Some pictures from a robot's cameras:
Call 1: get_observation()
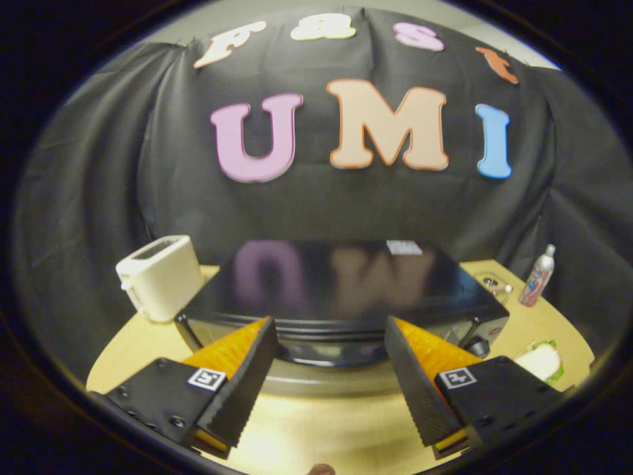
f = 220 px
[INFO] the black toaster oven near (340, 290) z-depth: 21.2 centimetres
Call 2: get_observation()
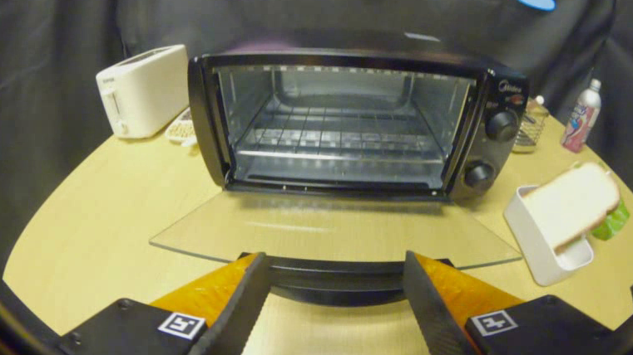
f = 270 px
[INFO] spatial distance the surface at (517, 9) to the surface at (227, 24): 83.3 centimetres
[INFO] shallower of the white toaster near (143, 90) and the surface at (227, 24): the white toaster near (143, 90)
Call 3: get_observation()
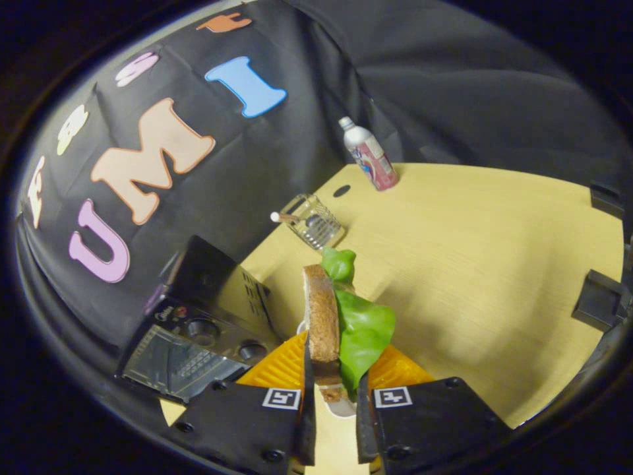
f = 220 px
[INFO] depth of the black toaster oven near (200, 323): 17.8 centimetres
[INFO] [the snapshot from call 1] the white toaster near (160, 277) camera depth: 35.0 centimetres
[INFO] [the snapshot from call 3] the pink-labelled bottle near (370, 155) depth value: 37.8 centimetres
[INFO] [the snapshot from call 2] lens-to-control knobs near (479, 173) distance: 25.5 centimetres
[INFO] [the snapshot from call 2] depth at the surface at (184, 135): 38.9 centimetres
